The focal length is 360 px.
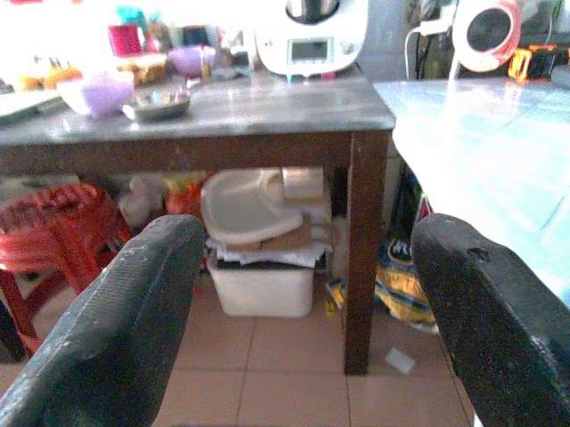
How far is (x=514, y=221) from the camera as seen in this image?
0.957 ft

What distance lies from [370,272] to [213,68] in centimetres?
74.1

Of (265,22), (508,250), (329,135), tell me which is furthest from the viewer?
(265,22)

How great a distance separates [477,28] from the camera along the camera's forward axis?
2.541 ft

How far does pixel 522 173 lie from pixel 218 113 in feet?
1.643

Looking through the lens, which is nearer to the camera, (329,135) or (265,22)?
(329,135)

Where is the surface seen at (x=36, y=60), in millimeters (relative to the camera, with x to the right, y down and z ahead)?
(-807, -499, 1171)

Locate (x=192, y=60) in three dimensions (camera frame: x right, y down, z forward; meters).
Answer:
(-0.263, -0.431, 1.018)

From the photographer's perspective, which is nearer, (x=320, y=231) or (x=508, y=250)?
(x=508, y=250)

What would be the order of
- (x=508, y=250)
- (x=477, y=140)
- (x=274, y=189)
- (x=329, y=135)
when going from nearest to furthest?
(x=508, y=250) → (x=477, y=140) → (x=329, y=135) → (x=274, y=189)

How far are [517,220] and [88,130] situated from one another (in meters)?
0.664

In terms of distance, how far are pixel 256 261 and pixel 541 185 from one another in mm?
805

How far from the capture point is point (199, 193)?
50.09 inches

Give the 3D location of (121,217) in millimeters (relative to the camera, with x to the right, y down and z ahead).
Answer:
(-472, 11, 1038)

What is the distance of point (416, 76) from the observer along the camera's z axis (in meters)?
1.114

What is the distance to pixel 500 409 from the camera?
0.065 metres

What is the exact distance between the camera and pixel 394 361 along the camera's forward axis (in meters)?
1.000

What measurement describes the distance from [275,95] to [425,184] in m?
0.448

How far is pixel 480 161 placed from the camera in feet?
1.333

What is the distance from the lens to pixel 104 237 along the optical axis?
960 millimetres

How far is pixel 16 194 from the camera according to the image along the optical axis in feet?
3.373

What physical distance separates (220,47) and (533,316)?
4.035 feet
